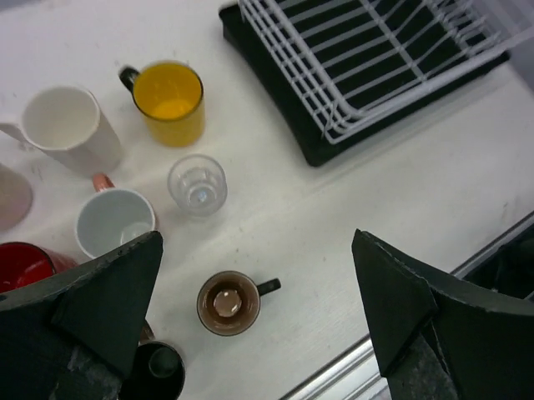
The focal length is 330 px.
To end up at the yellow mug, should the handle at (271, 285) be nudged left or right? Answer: Left.
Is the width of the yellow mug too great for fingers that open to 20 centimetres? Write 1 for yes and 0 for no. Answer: 0
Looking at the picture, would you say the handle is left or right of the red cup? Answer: Right.
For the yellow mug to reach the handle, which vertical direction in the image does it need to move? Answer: Down.
